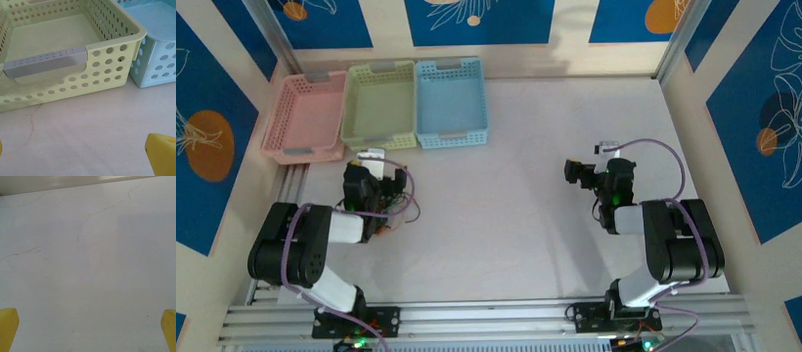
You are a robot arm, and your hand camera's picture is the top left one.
Prompt: What planar move lines the claw up with the green basket at x=63, y=44, no forward motion (mm)? No need to be exact.
Response: left: 18, then up: 25

Prompt: What forward distance along the approach axis separates the fingertips from the green basket at x=63, y=44 (mm)? No need to be exact. Number only.
Response: 235

